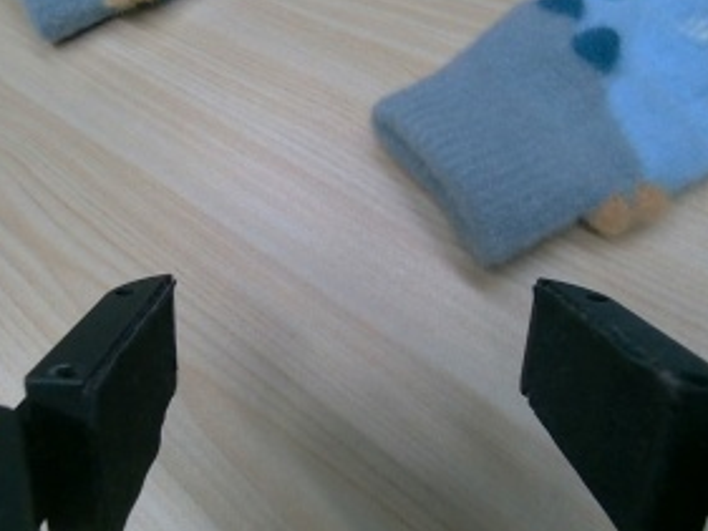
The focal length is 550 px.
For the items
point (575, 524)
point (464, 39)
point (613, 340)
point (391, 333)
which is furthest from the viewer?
point (464, 39)

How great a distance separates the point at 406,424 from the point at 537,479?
0.094 feet

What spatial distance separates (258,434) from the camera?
0.13 meters

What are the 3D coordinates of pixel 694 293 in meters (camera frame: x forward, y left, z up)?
(0.135, -0.078, -0.006)

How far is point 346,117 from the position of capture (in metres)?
0.17

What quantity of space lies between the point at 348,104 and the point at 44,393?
0.433 feet

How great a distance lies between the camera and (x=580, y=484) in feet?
0.39

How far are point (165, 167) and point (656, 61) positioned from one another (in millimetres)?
139

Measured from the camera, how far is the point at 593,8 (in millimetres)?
161

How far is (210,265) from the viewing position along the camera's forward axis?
14.7 centimetres

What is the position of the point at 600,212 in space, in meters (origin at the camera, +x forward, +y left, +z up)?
(0.137, -0.058, 0.013)

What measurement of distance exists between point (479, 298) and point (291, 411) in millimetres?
53

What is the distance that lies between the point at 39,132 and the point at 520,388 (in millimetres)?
168

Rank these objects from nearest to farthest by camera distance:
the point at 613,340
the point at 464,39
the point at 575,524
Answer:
the point at 613,340 < the point at 575,524 < the point at 464,39

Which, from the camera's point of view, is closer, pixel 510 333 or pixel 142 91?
pixel 510 333

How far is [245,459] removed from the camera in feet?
0.40

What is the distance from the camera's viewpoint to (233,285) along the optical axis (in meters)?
0.14

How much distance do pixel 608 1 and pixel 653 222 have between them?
6.7 centimetres

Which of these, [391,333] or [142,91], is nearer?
[391,333]

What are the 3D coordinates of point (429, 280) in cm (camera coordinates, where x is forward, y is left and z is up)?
(14.1, -1.8, -0.4)

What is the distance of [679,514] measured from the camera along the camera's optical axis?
6.7cm

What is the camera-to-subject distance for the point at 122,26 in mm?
196

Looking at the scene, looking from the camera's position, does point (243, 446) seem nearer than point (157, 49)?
Yes
